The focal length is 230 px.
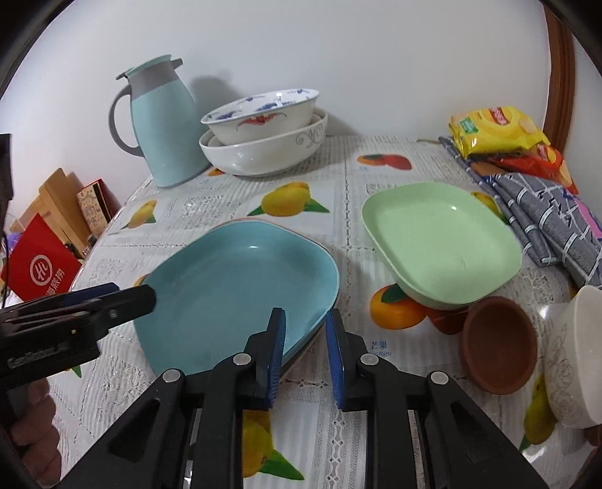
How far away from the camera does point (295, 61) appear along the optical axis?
30.4 centimetres

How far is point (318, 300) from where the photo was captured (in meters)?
0.159

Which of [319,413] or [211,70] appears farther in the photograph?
[211,70]

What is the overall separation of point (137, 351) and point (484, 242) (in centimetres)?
35.5

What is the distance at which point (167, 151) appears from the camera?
1.008 feet

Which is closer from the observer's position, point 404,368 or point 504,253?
point 404,368

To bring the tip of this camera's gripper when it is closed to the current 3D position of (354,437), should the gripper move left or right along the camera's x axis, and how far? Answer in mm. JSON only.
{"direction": "right", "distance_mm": 29}

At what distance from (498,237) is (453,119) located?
10.84 inches

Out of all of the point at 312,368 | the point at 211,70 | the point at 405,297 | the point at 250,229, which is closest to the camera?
the point at 312,368

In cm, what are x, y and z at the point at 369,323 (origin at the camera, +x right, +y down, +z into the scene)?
(4.6, 4.8, 15.9)

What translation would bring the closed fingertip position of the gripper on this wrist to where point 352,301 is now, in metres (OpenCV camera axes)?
(0.034, -0.003, 0.043)

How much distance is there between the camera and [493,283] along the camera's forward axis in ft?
0.524

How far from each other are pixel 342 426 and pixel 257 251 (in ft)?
0.518

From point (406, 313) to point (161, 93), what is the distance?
42.9 centimetres

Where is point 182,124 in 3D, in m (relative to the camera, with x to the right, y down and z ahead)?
(-0.202, -0.217, 0.296)

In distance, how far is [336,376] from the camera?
0.243ft

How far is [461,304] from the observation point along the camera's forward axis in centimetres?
12.5

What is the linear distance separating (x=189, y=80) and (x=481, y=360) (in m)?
0.585

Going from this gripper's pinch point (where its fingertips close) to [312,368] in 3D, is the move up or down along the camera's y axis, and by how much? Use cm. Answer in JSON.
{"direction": "down", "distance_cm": 3.9}

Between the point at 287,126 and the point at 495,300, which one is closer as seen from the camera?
the point at 495,300

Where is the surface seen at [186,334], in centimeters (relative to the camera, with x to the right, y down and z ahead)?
(-9.1, 5.9, 15.3)

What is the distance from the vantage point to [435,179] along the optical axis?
0.272 metres

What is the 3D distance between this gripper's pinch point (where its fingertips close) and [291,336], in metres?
0.031

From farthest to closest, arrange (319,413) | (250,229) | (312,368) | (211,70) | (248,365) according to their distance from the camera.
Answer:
(211,70), (250,229), (312,368), (319,413), (248,365)

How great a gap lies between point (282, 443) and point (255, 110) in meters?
0.455

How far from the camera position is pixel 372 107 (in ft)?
1.181

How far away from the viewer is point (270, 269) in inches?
7.55
